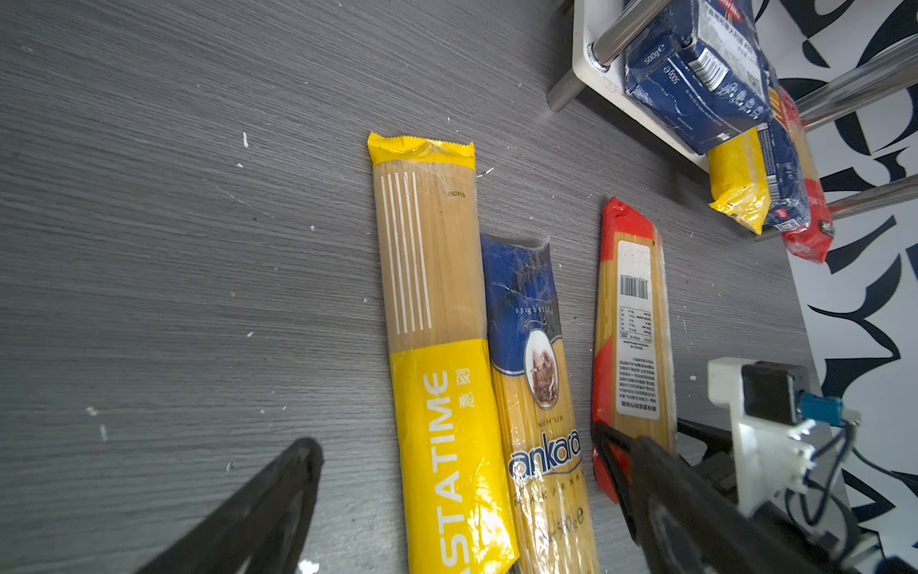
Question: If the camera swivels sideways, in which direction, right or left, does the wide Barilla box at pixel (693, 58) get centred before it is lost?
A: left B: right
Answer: B

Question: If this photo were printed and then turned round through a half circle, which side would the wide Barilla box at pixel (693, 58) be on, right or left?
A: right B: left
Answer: B

